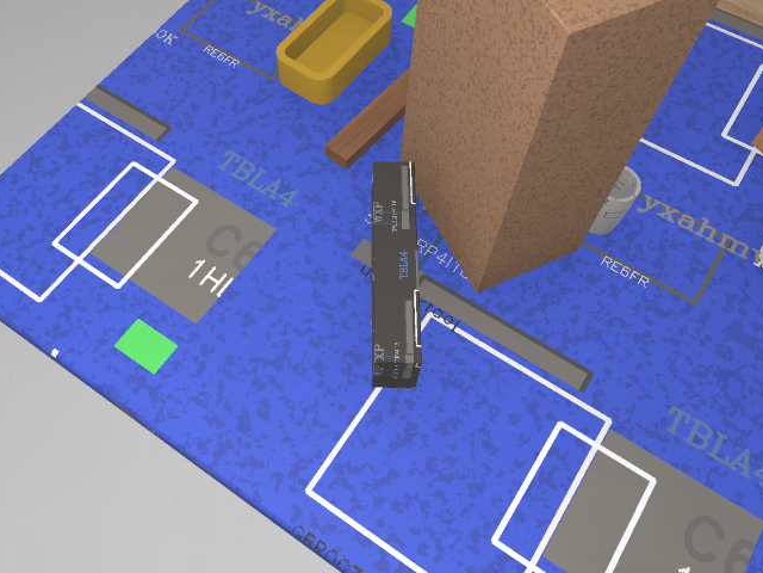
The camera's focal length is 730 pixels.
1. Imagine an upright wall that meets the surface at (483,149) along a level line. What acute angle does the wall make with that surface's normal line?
90 deg
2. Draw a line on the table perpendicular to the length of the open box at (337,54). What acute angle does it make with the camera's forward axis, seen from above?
54 deg
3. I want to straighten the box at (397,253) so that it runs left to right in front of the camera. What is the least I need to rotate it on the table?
89 deg
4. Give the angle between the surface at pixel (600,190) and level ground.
90 deg
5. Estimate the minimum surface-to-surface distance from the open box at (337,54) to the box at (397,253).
3.8 inches
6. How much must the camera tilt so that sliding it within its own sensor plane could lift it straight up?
63 deg
